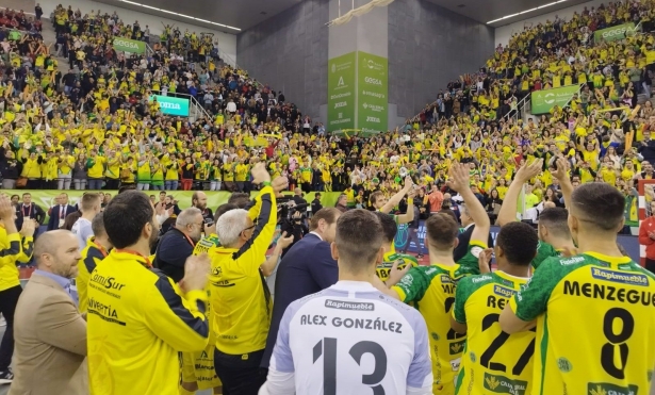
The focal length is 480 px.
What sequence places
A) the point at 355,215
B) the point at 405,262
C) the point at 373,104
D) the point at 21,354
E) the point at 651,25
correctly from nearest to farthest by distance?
the point at 355,215 → the point at 21,354 → the point at 405,262 → the point at 651,25 → the point at 373,104

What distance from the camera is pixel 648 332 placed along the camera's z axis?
2.24 m

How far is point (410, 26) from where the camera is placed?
31.6 m

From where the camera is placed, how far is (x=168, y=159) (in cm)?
1872

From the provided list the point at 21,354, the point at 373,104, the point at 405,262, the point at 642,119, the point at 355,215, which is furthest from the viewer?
the point at 373,104

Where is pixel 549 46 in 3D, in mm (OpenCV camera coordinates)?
(12812, -8747, 28031)

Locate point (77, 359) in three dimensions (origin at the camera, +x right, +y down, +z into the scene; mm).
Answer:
(-1480, 957, 2865)

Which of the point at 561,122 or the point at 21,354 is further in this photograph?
the point at 561,122

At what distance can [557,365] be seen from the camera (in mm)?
2340

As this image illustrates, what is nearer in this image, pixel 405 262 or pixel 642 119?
pixel 405 262

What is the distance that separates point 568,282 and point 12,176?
54.6 ft

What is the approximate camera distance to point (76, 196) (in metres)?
15.2

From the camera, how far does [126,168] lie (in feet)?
57.4

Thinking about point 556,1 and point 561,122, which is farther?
point 556,1

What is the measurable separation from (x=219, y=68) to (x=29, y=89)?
14.3 meters

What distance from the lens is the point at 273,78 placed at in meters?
34.6

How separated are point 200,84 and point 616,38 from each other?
23138 millimetres

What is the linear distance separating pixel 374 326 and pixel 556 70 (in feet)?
84.9

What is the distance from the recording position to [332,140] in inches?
1109

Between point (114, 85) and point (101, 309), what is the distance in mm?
23974

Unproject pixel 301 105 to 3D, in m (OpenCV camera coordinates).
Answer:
(-1.73, -6.21, 32.88)

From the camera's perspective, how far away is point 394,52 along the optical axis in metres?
31.1

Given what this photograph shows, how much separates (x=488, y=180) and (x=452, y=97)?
13.7 meters
